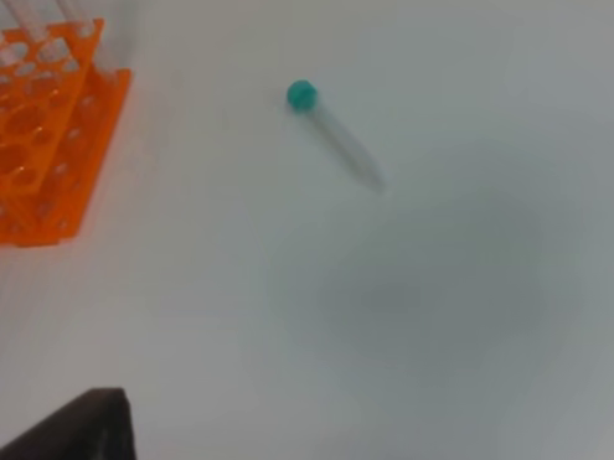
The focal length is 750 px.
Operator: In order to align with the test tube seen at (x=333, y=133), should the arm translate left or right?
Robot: left
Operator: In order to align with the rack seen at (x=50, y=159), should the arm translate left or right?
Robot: left
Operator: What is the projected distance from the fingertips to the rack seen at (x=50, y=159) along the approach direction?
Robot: 37.4 cm
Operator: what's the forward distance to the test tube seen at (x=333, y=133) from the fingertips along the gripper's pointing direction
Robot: 43.8 cm
